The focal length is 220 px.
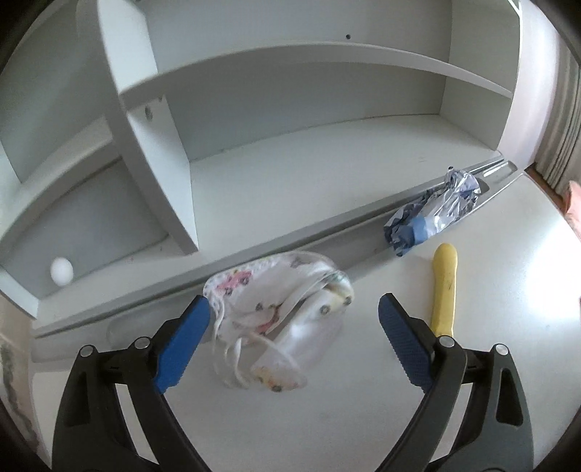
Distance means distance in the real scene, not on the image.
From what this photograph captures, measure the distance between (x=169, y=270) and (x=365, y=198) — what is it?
0.17 m

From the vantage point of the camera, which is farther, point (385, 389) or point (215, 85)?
point (215, 85)

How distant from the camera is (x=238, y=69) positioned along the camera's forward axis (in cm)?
7.8

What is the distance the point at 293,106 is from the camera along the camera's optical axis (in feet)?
0.79

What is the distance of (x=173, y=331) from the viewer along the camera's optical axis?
0.246ft

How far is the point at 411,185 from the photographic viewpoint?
7.79 inches

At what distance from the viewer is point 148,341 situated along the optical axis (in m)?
0.07

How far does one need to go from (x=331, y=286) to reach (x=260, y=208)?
0.330 feet

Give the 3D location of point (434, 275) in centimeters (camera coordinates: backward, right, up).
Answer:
(-13.8, 10.4, -2.7)

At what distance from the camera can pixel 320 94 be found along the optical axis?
240 millimetres

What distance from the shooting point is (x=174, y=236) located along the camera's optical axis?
0.455ft

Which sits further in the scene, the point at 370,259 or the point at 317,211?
the point at 317,211

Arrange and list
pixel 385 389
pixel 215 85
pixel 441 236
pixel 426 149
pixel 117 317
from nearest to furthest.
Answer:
1. pixel 385 389
2. pixel 117 317
3. pixel 441 236
4. pixel 215 85
5. pixel 426 149

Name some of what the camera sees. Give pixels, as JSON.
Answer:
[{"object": "small white ball", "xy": [62, 272]}, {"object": "crumpled white wrapper", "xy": [280, 312]}]

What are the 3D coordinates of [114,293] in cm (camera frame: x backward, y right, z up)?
(-14.1, -15.0, -4.7)

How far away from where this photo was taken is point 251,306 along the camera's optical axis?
0.396ft

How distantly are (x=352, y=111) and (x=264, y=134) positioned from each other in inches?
5.25

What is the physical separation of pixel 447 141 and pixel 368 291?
0.29m
